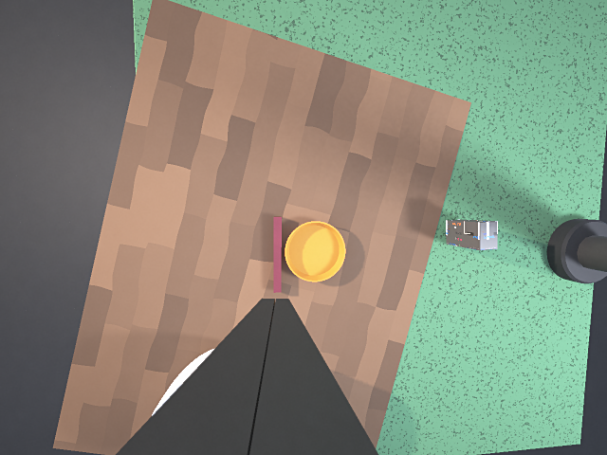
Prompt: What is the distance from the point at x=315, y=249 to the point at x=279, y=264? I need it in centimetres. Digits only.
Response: 5

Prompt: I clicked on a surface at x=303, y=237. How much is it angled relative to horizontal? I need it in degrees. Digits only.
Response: 0

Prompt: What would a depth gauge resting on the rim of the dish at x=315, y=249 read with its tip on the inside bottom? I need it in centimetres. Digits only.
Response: 1

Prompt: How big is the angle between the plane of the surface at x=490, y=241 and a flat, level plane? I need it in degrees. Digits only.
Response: 0

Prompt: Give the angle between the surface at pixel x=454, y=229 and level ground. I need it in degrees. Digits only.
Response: 90

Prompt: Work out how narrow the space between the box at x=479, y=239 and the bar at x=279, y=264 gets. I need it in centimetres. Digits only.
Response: 22

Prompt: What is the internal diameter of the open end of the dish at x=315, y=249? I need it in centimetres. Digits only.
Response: 7

